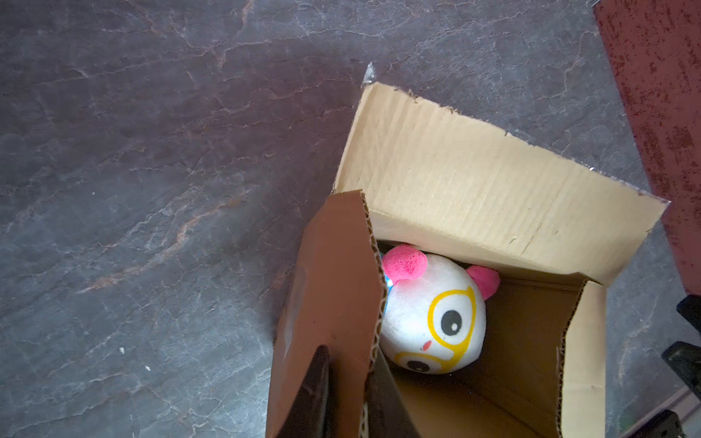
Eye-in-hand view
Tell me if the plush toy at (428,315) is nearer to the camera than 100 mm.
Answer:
No.
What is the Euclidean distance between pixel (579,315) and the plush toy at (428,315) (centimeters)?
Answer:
10.4
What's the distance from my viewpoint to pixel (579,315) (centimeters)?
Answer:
17.7
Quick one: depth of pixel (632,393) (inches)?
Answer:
15.8
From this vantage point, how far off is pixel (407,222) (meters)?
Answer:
0.156
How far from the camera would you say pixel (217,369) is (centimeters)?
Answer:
25.9
